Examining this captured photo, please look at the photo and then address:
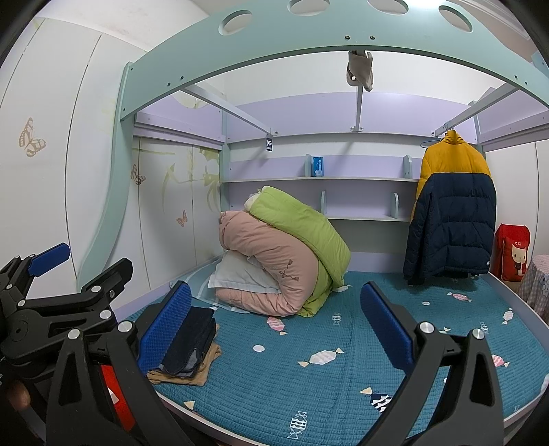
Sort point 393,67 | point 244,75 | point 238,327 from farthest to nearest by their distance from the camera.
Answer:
1. point 244,75
2. point 393,67
3. point 238,327

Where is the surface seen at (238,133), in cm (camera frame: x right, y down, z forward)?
(-26.2, -65.5, 142.6)

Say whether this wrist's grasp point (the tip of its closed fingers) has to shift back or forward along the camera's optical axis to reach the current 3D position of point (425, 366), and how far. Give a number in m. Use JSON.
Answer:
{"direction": "back", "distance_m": 0.084}

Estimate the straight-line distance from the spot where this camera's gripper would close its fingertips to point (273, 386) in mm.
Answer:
583

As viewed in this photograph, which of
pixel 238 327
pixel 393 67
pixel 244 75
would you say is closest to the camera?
pixel 238 327

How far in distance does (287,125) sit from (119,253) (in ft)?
4.04

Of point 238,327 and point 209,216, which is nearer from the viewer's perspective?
point 238,327

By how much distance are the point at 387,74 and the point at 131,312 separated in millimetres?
2028

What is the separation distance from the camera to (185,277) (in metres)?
1.08

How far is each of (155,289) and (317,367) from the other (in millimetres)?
856

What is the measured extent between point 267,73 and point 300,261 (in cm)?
133.9

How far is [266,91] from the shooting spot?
51.60 inches

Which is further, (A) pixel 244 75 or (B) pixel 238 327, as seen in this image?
(A) pixel 244 75

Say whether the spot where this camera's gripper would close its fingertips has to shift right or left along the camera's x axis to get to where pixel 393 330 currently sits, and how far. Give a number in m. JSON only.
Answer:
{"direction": "right", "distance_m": 0.051}

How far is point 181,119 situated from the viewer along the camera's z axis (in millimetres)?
1015

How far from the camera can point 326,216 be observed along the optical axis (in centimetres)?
124.4

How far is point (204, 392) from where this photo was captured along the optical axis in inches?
17.63

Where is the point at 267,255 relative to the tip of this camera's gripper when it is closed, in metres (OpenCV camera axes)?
(-0.029, 0.100, 0.769)

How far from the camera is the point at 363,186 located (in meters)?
1.20

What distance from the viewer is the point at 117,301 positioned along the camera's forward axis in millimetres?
719

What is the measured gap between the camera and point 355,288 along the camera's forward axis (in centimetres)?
110.4

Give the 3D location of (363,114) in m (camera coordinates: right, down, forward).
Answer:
(0.559, -0.686, 1.116)

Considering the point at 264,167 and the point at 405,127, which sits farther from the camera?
the point at 264,167

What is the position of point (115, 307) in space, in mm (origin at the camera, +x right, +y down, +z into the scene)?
(-717, 378, 699)

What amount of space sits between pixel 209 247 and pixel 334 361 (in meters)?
1.08

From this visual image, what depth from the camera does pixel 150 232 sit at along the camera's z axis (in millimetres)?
927

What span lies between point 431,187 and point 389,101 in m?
0.66
